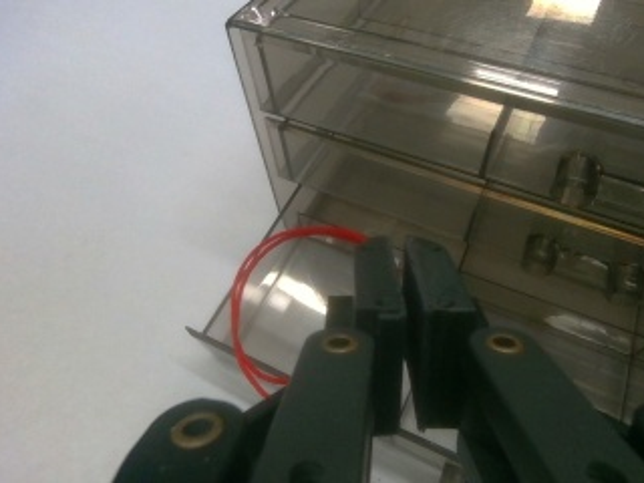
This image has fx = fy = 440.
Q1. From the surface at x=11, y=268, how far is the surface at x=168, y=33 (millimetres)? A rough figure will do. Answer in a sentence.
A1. The distance is about 192 mm.

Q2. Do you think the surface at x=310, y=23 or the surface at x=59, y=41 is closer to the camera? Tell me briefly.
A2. The surface at x=310, y=23, it seems.

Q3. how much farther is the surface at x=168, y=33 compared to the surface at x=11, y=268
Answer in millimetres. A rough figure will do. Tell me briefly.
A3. Something like 99 mm.

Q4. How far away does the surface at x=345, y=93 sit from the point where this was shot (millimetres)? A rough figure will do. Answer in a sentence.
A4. It's roughly 129 mm from the lens.

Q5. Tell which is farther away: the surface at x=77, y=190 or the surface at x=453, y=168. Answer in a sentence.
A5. The surface at x=77, y=190 is deeper.

